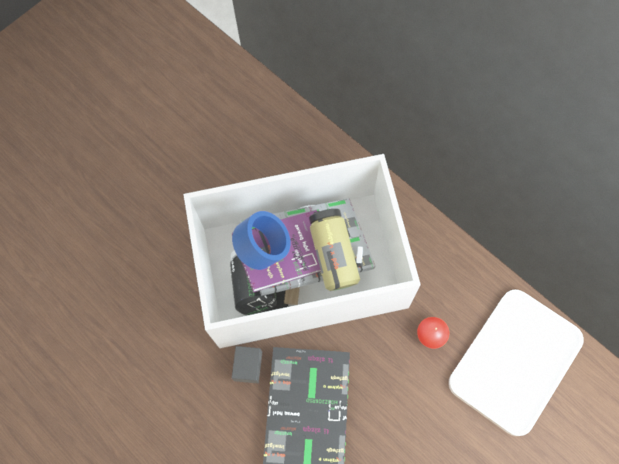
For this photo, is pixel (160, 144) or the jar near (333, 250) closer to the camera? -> Should be the jar near (333, 250).
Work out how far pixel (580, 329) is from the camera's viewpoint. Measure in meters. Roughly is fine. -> Somewhere near 1.3 meters.
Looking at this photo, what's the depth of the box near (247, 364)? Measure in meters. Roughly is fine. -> Maybe 1.3 meters.
